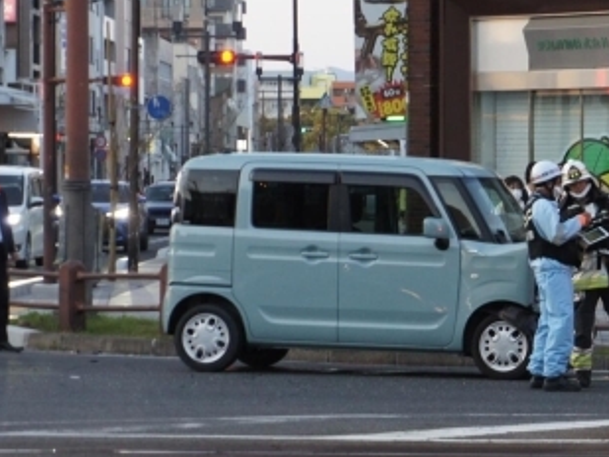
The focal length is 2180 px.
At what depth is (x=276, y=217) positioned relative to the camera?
17939 mm

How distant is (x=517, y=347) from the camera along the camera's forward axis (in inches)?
691

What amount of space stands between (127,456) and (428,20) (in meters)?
18.4

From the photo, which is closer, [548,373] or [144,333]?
[548,373]

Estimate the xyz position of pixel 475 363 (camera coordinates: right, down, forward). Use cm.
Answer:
(142, 112, 1800)

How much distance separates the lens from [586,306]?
1672cm

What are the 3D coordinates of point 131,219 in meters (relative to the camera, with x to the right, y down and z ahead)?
(-2.75, -0.14, 34.89)

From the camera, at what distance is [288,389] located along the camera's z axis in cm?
1668

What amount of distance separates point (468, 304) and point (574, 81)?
37.6 ft

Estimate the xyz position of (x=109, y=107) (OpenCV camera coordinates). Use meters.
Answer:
(-3.31, -2.06, 37.31)

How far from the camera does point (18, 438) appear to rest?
1281 centimetres

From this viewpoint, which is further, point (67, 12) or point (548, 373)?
point (67, 12)

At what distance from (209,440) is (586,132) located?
660 inches

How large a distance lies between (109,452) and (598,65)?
1722 centimetres

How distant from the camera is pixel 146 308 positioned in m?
21.2

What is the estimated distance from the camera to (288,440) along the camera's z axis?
1276 centimetres

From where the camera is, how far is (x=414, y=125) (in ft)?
97.3

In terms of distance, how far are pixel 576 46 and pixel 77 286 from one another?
985 cm

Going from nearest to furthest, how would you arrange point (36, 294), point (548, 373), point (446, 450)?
point (446, 450) < point (548, 373) < point (36, 294)

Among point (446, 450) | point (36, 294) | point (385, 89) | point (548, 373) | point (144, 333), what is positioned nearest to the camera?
point (446, 450)

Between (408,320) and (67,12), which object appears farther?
(67,12)

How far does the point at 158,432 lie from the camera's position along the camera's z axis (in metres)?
13.2

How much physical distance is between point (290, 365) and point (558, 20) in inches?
411
